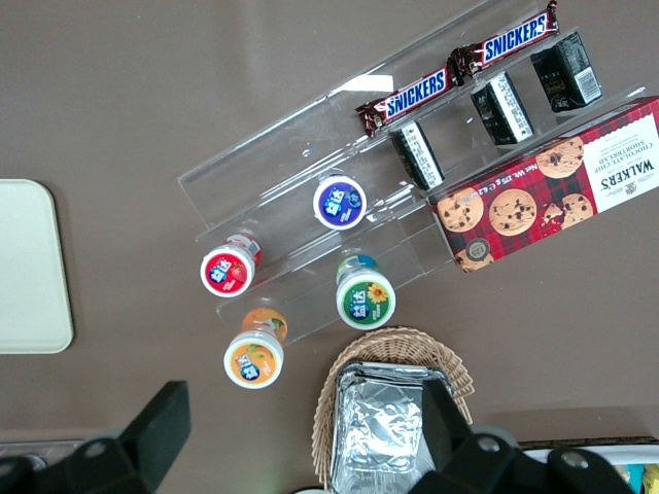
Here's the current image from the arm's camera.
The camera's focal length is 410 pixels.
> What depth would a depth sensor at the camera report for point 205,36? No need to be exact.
54cm
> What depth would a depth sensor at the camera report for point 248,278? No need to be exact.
42cm
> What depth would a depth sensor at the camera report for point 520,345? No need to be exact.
64cm
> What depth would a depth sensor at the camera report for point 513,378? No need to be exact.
65cm
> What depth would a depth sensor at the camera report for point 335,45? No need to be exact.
54cm
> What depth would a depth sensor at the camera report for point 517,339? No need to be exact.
63cm
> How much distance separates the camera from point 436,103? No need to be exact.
42cm
